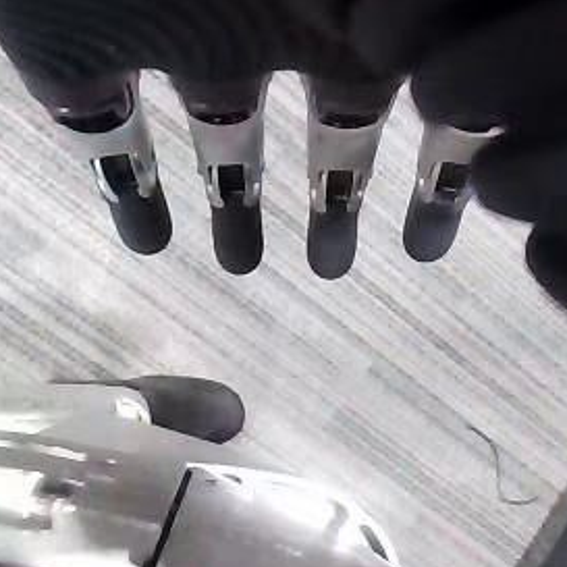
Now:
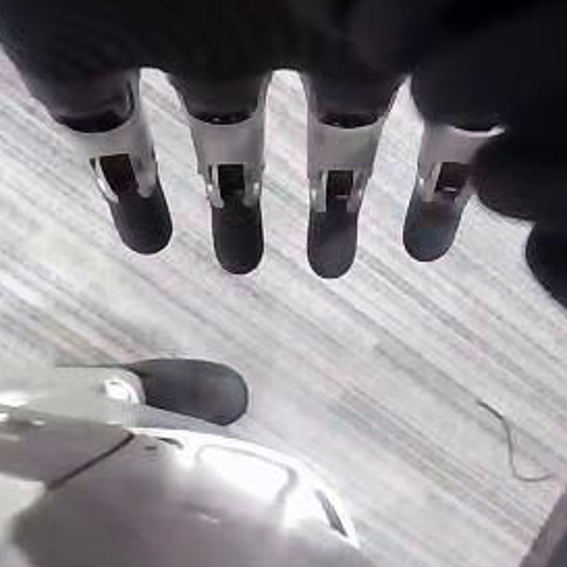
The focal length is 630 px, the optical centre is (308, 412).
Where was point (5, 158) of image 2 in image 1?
[9, 173]
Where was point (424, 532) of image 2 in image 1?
[412, 551]
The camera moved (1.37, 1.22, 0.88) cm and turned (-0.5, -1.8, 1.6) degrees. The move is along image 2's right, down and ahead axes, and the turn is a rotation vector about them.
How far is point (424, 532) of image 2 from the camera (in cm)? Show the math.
Same point in image 1: (412, 551)
Lens distortion: small
With the camera's turn undone = (412, 551) rotated by (0.5, 1.8, -1.6) degrees = (436, 543)
Disparity in x = 436 − 424 = 12 px
Pixels from centre = 436 − 308 = 128 px
Depth = (focal length × move right − pixels from centre × move ahead) ÷ disparity = (630 × 1.37 − 128 × 0.88) ÷ 12 = (863.1 − 112.64) ÷ 12 = 750.46 ÷ 12 = 62.5 cm
